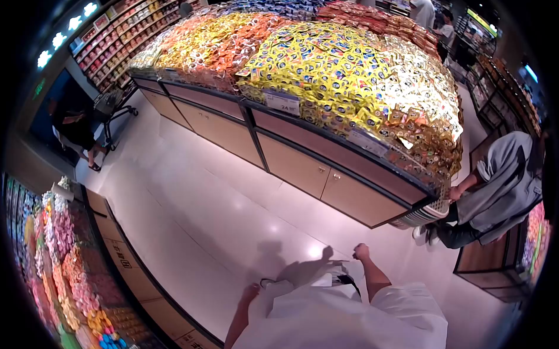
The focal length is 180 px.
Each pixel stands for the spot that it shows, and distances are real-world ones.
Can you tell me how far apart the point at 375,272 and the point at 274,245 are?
2.980 ft

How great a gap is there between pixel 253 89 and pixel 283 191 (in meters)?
0.928

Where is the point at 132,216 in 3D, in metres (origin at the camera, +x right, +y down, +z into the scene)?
(-1.582, 0.442, 1.437)

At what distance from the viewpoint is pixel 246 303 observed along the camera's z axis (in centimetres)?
48.1

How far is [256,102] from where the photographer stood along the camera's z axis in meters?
0.785

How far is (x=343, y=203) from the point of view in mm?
1210

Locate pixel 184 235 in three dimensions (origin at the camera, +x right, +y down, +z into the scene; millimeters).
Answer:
(-836, 533, 1383)

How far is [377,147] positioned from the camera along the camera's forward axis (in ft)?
1.887

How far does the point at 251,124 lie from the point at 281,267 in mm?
1020

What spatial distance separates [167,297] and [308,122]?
1.719 metres

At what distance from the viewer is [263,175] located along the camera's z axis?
1532 millimetres

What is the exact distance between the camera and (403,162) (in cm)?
56.0

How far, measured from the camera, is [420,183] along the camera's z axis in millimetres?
559

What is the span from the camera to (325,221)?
4.421 ft

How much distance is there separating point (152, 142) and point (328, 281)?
7.582 ft

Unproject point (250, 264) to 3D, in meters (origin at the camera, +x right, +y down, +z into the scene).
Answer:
(-0.225, 0.686, 1.250)

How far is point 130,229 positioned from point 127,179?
61.1 cm

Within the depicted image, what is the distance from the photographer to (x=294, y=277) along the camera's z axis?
3.529 feet
